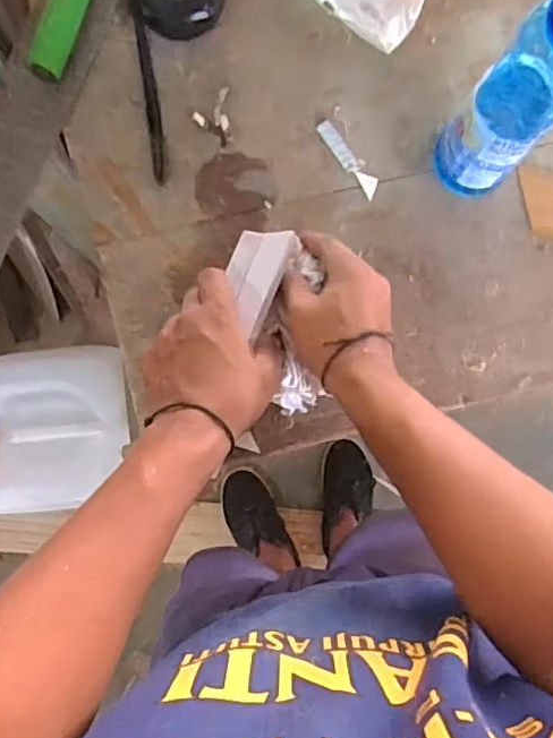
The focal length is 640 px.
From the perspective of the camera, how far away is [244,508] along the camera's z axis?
1272 millimetres

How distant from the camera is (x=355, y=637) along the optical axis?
344mm

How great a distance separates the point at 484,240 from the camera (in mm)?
534

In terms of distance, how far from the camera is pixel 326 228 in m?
0.532

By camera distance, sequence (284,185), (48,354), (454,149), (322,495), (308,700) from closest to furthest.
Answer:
(308,700) < (454,149) < (284,185) < (48,354) < (322,495)

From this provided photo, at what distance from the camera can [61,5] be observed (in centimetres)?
51.4

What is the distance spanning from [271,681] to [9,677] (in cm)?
11.9

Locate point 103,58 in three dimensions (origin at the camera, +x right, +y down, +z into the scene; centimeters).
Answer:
(-13.5, -24.5, 53.5)

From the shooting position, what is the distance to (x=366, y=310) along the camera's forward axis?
44.3 cm

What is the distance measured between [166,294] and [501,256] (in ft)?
0.919

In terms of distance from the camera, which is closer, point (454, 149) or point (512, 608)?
point (512, 608)

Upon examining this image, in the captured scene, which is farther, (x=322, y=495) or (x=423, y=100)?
(x=322, y=495)

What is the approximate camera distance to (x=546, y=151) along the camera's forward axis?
0.540 metres

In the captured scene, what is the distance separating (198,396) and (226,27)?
31.9 centimetres

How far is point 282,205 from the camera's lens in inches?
20.96

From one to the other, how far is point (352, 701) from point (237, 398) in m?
0.195

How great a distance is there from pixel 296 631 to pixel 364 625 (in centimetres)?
4.1

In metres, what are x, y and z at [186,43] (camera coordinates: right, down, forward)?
(-0.070, -0.259, 0.534)

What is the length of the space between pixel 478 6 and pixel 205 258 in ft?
1.037

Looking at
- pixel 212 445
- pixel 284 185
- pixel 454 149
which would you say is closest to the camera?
pixel 212 445

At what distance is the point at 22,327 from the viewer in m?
1.362

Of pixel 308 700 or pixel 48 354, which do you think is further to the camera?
pixel 48 354

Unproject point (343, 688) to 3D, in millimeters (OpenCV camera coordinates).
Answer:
(32, 153, 292)
